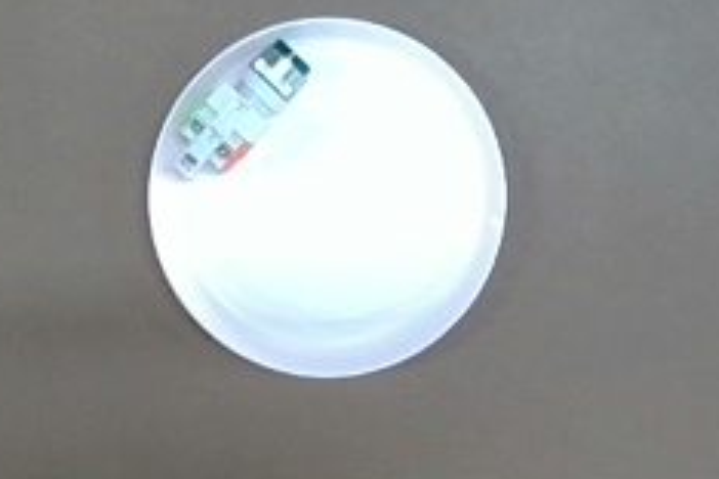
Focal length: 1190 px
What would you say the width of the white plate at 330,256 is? Just about 183 mm.
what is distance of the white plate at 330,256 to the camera The depth is 633 mm.
